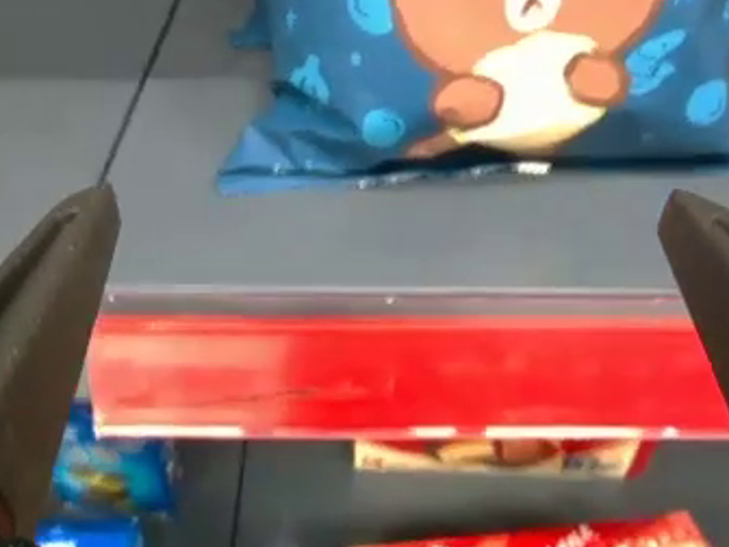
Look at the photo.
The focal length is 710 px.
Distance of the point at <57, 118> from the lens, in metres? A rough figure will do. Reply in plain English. From the viewpoint of this photo, the point at <57, 118> is 0.30 metres away.
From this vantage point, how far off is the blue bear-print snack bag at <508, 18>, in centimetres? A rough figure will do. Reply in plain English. The blue bear-print snack bag at <508, 18> lies at roughly 26 centimetres from the camera.
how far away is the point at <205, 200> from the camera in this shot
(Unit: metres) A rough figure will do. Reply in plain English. Relative to the camera, the point at <205, 200> sits at a depth of 0.26 metres.
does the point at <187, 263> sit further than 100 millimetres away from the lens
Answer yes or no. yes
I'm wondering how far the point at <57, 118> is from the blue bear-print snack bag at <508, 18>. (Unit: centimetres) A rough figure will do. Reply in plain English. The estimated distance from the point at <57, 118> to the blue bear-print snack bag at <508, 18> is 20 centimetres.
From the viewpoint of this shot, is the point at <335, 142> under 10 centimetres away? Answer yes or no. no
